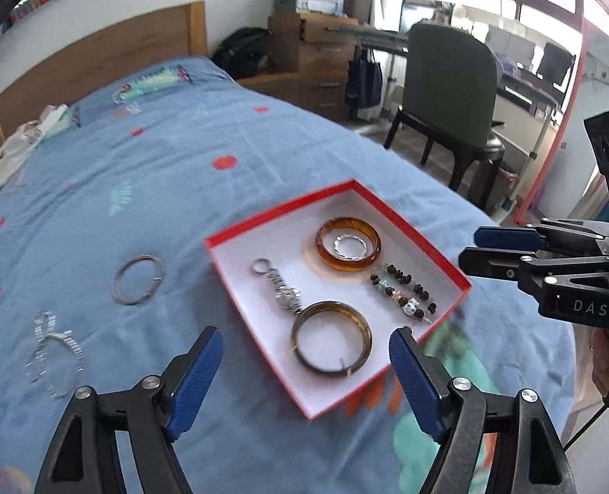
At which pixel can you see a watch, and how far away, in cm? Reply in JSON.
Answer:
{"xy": [279, 288], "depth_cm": 26.5}

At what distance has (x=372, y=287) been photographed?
269 mm

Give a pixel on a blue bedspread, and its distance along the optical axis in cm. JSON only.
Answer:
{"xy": [173, 185], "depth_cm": 38.7}

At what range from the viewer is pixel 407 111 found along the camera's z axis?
0.942 m

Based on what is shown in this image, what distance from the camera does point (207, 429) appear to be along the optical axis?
165 mm

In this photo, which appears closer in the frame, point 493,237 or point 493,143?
point 493,237

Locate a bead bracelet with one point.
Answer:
(403, 291)

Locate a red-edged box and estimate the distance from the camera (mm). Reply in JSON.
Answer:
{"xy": [432, 252], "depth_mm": 264}

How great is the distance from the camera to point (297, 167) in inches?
16.29

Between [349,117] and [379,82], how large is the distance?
0.437 meters

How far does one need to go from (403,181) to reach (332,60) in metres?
1.512

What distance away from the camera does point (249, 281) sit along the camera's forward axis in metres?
0.273

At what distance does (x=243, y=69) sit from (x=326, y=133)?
1134mm

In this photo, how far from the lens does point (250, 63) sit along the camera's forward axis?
1220 mm

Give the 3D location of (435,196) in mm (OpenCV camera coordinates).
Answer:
(218, -87, 388)

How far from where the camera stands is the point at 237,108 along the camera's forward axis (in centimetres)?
65.0

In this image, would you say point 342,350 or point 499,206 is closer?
point 342,350

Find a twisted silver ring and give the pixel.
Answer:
[350, 244]

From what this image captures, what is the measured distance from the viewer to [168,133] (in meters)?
0.533

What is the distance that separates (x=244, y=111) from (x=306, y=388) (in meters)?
0.685

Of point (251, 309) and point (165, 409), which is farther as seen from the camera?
point (251, 309)

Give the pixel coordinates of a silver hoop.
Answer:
(137, 279)

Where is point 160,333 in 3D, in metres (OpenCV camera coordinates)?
(-0.143, 0.084, 0.218)
